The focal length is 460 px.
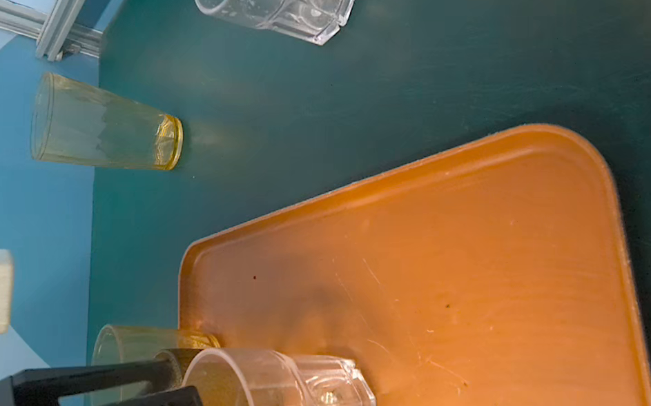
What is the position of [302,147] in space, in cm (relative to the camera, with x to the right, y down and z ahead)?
(-1.9, -4.0, 35.7)

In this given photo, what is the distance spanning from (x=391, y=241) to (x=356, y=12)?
0.512ft

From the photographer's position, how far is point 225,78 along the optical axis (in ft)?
1.512

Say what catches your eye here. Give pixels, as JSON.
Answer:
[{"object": "amber glass", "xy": [130, 348]}]

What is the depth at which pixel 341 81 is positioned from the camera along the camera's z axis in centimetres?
33.5

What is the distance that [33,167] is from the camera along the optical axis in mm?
733

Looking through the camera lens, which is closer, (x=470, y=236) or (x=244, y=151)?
(x=470, y=236)

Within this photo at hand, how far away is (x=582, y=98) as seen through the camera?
21.5 cm

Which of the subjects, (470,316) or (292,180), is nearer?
(470,316)

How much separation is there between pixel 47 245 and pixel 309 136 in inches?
22.72

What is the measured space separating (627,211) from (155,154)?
1.446 feet

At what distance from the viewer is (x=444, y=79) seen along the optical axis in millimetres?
270

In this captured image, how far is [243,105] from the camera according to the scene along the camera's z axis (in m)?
0.429

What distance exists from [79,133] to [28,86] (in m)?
0.430

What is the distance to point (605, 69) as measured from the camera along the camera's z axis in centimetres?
21.0

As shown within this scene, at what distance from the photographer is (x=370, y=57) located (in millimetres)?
316

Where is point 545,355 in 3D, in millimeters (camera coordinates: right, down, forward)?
(95, 62, 208)
